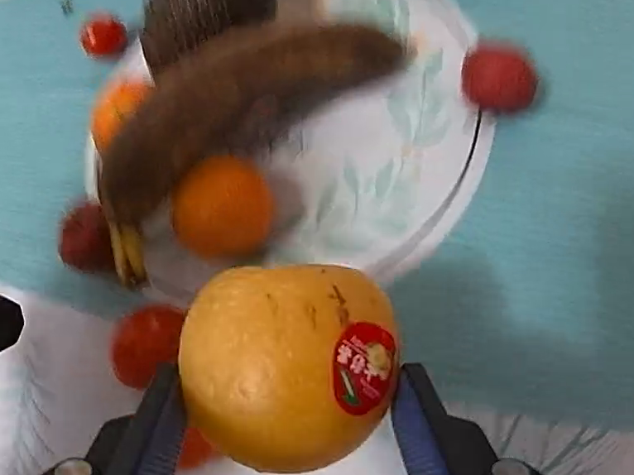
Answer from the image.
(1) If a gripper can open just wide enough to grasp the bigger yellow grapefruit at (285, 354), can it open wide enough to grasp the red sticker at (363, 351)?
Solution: yes
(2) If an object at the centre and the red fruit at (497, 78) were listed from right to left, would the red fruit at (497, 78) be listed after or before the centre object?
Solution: before
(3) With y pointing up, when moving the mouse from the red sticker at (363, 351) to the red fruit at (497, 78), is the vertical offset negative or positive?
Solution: positive
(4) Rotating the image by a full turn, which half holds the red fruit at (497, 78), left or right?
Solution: right
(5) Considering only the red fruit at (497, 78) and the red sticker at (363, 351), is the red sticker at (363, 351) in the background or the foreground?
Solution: the foreground
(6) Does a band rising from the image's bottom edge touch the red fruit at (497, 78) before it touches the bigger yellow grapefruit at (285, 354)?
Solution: no
